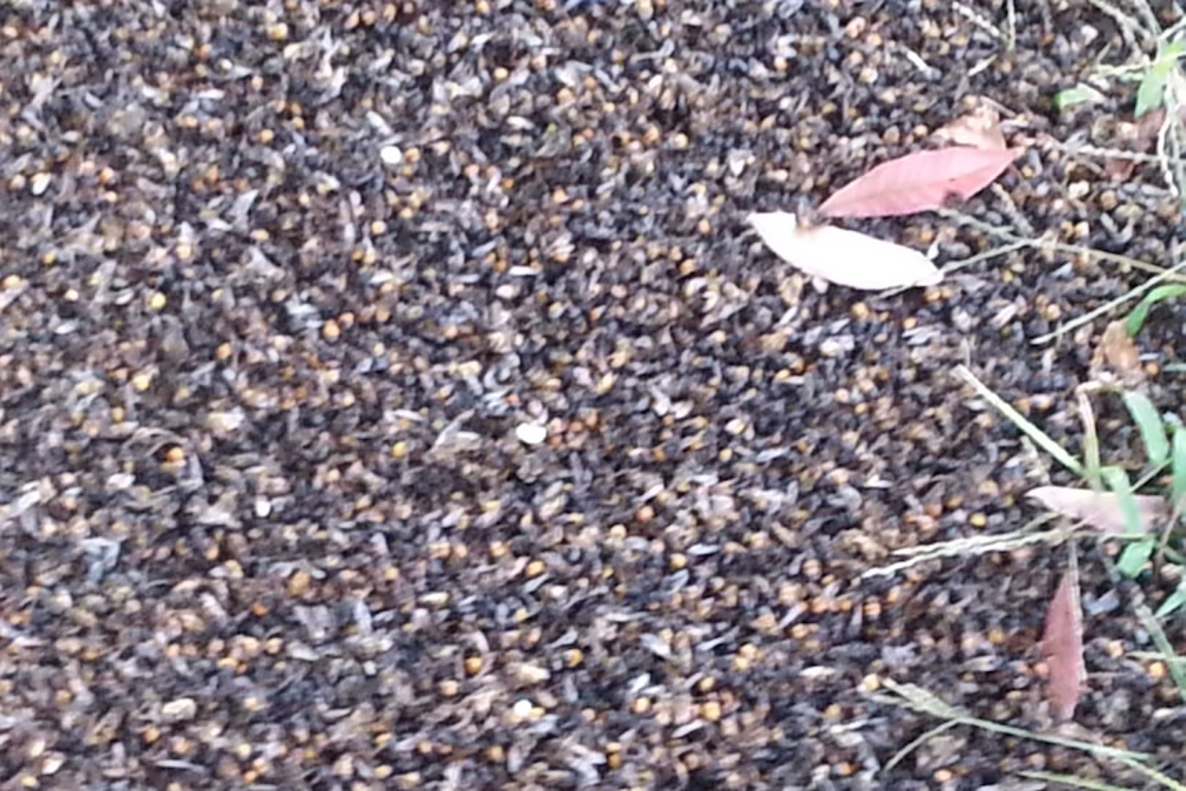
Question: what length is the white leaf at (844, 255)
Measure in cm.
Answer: 5.4cm

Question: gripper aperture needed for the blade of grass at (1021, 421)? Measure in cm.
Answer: 0.3cm

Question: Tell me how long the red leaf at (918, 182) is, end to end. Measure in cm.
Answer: 5.6cm

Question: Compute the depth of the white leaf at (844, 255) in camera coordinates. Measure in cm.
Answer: 57.0cm

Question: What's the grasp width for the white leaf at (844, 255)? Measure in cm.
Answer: 1.5cm

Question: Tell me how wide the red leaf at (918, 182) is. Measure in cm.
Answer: 1.6cm

